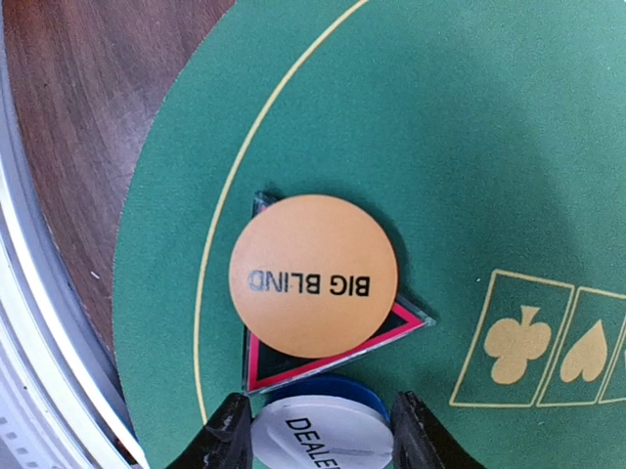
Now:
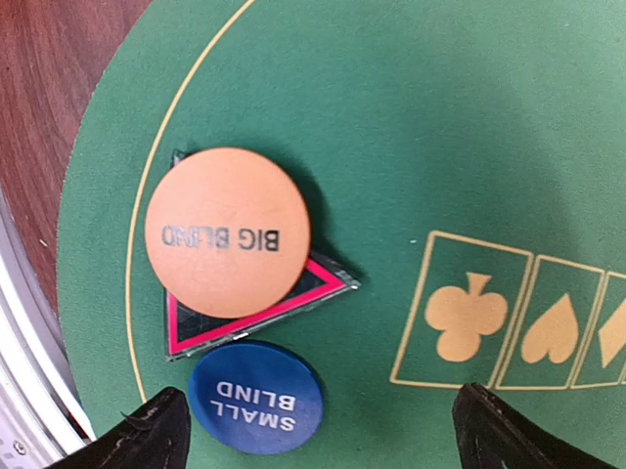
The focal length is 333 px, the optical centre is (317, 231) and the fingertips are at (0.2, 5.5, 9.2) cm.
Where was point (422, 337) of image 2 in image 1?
[479, 364]
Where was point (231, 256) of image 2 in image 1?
[322, 301]
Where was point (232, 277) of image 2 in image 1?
[322, 321]
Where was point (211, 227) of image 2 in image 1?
[302, 274]
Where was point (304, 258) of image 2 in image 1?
[392, 302]
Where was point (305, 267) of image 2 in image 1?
[391, 309]
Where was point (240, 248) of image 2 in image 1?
[331, 294]
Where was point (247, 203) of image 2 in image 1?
[339, 251]
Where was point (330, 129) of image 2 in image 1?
[408, 174]
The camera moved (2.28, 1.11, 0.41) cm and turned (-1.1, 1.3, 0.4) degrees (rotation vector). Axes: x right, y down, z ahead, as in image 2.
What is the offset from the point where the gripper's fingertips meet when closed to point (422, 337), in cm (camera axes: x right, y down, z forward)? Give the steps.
Match in image 1: (479, 364)
Lens distortion: too large to triangulate
Depth by eye ~ 10.5 cm
Right of the camera ~ 3.5 cm
Down from the camera ~ 3.6 cm
Offset = (right, down, depth) - fingertips = (3.5, 3.6, 10.5) - (0.2, 5.5, 9.2) = (3.3, -1.9, 1.3) cm
Between the fingers? no
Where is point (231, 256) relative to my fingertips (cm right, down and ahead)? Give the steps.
Match in image 1: (322, 301)
Lens distortion: small
Without the rotation = (322, 301) rotated by (1.1, -1.3, -0.4) degrees = (315, 294)
Shift in x = 315 - 231 = 84 px
Pixels from centre = 315 - 317 = -2 px
Depth = (focal length * move right - pixels from centre * move ahead) / shift = (333 * 2.28 - (-2) * 0.41) / 84 = (759.24 - (-0.82)) / 84 = 760.06 / 84 = 9.0 cm
Right of the camera = (x - centre x) * depth / focal length = (231 - 317) * 9.0 / 333 = -2.3 cm
Down from the camera = (y - centre y) * depth / focal length = (256 - 231) * 9.0 / 333 = 0.7 cm
Offset = (right, down, depth) - fingertips = (-2.3, 0.7, 9.0) - (0.2, 5.5, 9.2) = (-2.5, -4.8, -0.2) cm
Between the fingers? no
